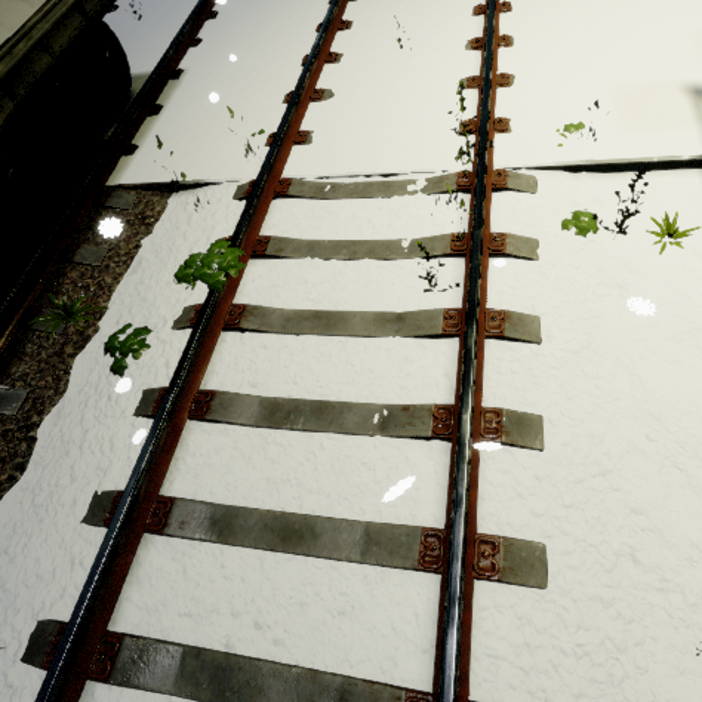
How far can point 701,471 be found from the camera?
271cm

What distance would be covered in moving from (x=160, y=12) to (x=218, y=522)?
812 centimetres

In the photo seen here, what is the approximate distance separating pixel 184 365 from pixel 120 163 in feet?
10.8

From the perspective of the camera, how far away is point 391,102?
196 inches

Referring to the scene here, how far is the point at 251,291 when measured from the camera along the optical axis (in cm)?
417

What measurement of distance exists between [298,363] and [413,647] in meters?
1.98

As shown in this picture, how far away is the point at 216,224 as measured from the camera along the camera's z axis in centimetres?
470

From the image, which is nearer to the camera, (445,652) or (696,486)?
(445,652)

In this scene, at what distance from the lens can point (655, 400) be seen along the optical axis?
296cm

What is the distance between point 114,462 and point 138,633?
1143 millimetres

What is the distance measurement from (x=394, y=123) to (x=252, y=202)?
5.69 ft

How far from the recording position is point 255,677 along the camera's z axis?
9.02 feet

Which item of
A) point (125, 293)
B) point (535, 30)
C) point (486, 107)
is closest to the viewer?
point (486, 107)

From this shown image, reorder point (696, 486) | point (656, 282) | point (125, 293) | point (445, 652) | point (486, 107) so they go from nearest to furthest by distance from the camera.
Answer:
1. point (445, 652)
2. point (696, 486)
3. point (656, 282)
4. point (486, 107)
5. point (125, 293)

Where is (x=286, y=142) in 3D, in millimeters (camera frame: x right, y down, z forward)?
(-663, -2204, 4946)

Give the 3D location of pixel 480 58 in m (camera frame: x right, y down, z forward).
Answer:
(1.46, -3.30, 5.01)

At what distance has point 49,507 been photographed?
3.68 metres

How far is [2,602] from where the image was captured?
345 centimetres

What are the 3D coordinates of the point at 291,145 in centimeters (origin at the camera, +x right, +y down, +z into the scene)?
(-62, -218, 496)

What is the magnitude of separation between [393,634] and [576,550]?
1124 millimetres

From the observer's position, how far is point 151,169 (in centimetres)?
538

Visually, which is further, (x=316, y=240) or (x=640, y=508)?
(x=316, y=240)

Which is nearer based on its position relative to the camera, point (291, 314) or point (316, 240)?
point (291, 314)
